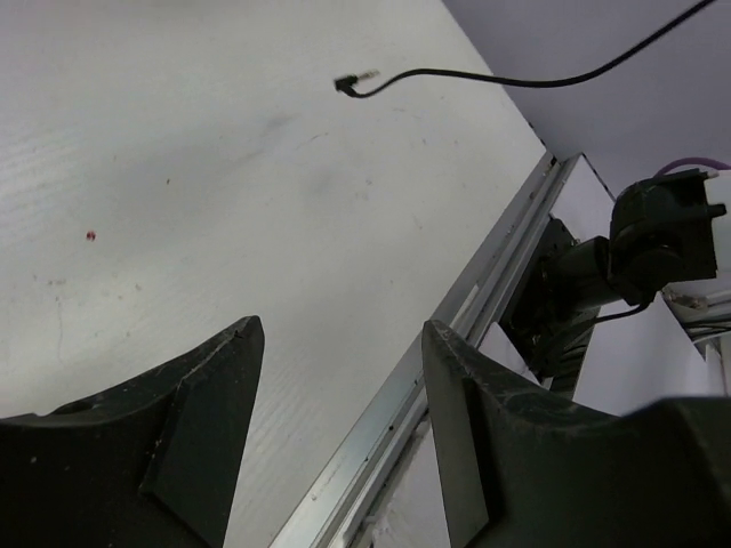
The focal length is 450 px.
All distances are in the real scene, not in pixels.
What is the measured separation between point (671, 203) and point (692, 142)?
0.323 metres

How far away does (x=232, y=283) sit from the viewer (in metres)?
0.248

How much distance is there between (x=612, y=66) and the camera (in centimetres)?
55.5

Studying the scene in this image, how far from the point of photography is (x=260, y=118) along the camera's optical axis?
0.997ft

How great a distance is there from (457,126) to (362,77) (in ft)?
0.407

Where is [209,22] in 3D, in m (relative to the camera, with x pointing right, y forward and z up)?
(-0.102, 0.306, 0.177)

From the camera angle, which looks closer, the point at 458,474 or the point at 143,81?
the point at 458,474

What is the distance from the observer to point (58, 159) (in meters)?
0.215

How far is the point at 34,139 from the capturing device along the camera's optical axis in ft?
0.695

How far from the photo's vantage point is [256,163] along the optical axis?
0.944ft

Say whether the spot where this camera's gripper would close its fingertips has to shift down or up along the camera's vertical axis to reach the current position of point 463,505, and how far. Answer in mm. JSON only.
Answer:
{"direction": "down", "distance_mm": 29}

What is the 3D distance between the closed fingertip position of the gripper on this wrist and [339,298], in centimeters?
14.1

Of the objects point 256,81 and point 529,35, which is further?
point 529,35

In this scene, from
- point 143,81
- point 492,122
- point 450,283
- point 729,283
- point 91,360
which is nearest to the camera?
point 91,360

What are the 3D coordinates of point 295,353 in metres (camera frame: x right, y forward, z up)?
(-0.035, 0.257, -0.043)

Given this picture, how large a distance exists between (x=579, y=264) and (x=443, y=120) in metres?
0.192

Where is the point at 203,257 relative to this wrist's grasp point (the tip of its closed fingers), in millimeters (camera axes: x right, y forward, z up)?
(-78, 94, 28)

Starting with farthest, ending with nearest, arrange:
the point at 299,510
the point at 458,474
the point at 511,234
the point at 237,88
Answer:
the point at 511,234 > the point at 237,88 > the point at 299,510 > the point at 458,474

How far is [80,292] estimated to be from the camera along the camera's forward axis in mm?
201

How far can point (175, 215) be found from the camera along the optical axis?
24.2 centimetres

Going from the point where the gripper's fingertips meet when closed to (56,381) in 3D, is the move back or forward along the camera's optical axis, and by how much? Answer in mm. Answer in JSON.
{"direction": "forward", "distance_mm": 35}

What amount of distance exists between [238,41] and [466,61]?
12.61 inches

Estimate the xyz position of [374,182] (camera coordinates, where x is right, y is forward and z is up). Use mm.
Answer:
(13, 352, 75)

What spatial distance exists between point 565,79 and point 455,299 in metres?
0.410

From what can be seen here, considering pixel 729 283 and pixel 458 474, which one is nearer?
pixel 458 474

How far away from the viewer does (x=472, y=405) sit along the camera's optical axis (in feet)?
0.272

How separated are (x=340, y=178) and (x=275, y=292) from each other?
11.2cm
